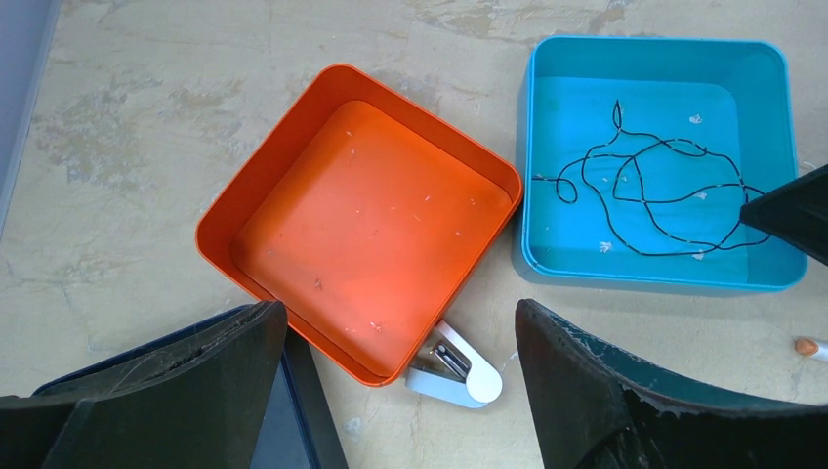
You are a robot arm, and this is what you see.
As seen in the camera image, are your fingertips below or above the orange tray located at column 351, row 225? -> In the camera image, the fingertips are below the orange tray located at column 351, row 225.
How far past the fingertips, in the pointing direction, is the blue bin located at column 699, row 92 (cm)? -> Estimated 25.3 centimetres.
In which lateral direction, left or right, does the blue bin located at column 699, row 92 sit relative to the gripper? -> Right.
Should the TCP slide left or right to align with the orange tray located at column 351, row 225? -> Left!
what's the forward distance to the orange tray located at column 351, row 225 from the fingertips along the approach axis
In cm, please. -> 16.7 centimetres or so.
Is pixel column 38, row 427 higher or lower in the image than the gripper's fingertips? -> In the image, pixel column 38, row 427 appears lower than the gripper's fingertips.
